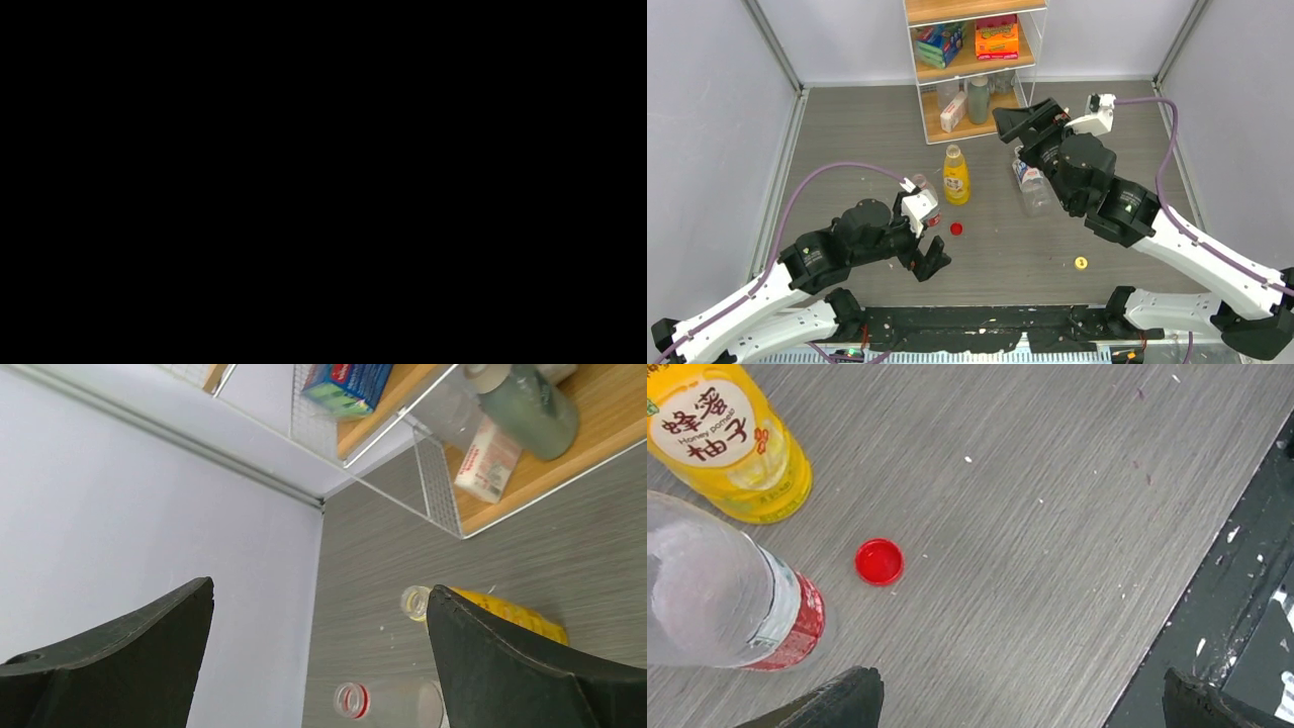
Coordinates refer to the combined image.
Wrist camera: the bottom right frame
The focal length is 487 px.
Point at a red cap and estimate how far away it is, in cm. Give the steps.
Location: (879, 561)
Edge pixels: (855, 562), (904, 562)
Apparent size = 904 - 855 = 49 px
Actual size: about 3.3 cm
Depth = focal length * actual size / apparent size = 487 * 3.3 / 49 = 32.8 cm
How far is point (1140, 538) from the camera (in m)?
0.368
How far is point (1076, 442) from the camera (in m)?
0.373
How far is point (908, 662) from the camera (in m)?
0.332
